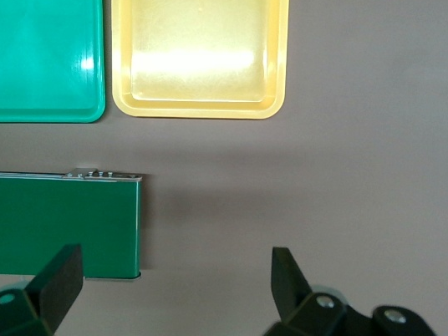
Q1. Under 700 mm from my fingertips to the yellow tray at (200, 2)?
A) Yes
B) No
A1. A) Yes

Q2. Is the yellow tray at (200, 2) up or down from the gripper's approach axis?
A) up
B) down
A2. A) up

